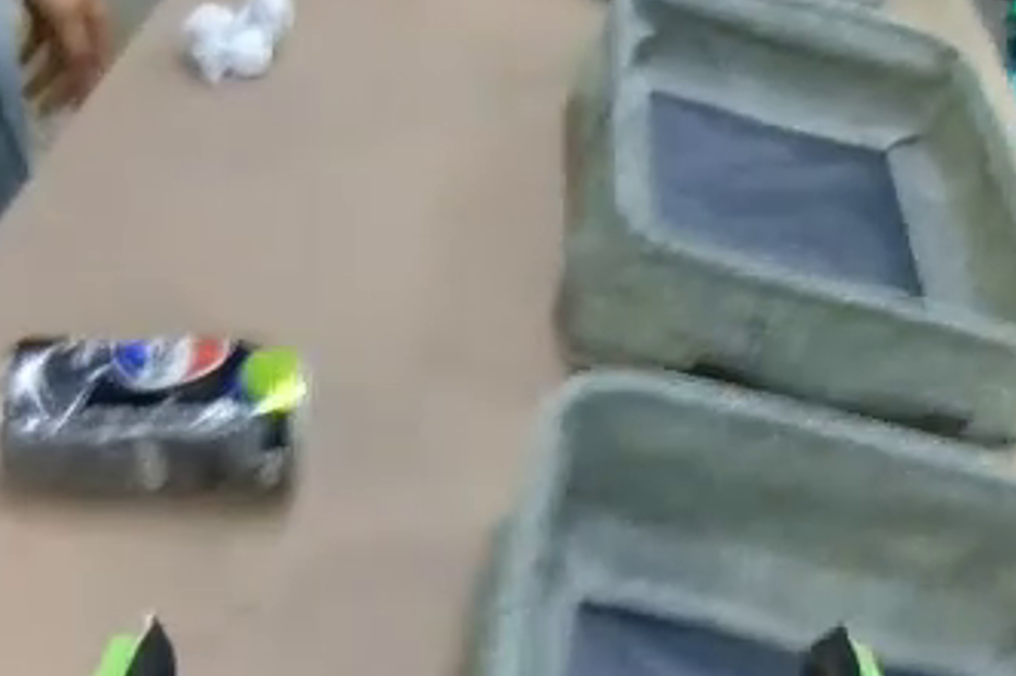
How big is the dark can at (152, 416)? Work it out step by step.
Actual size ≈ 10.7 cm
Opposite edges: (1, 416), (301, 416)
Size in pixels = 301 − 1 = 300 px
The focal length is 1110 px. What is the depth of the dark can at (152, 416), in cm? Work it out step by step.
Depth = focal length × actual size / size in pixels = 1110 × 10.7 / 300 = 39.6 cm
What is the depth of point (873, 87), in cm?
63.2
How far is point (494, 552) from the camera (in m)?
0.407
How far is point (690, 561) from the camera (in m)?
0.393
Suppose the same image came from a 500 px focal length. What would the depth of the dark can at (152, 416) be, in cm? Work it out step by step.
Depth = focal length × actual size / size in pixels = 500 × 10.7 / 300 = 17.8 cm
